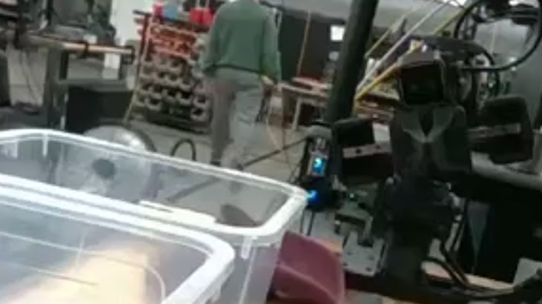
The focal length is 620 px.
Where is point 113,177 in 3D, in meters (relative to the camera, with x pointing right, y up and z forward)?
(-0.134, -0.024, 0.567)

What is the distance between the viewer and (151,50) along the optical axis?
4616 mm

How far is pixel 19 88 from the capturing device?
14.368 feet

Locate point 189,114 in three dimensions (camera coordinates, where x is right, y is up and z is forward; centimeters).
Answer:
(-54.7, 24.8, 452.5)

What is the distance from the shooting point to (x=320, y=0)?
4914mm

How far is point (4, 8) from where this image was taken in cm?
393.6

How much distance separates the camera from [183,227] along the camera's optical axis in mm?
398

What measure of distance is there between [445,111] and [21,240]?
444mm

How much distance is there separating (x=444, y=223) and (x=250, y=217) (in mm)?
290

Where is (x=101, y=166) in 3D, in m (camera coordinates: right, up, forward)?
(-0.143, -0.014, 0.568)

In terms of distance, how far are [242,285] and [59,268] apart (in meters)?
0.119

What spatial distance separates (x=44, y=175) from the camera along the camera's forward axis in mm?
571

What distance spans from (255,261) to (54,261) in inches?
5.07

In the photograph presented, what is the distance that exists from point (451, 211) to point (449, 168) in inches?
2.77

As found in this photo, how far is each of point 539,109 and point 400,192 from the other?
383mm

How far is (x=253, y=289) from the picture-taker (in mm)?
443

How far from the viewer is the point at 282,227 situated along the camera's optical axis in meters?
0.415

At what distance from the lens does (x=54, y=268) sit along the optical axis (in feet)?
1.392
